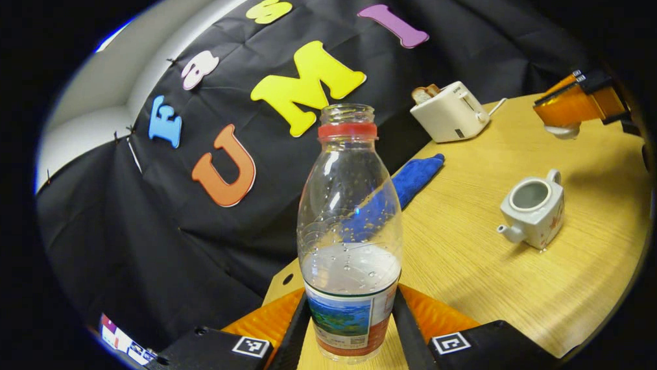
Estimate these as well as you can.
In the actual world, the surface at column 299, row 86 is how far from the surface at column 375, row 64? 27.0 cm or so.
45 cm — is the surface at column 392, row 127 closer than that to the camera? No.
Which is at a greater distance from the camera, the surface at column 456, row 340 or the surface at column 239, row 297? The surface at column 239, row 297 lies farther out.
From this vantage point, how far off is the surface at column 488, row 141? I'd say 38.7 cm.
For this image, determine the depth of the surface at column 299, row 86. About 60.8 cm from the camera.
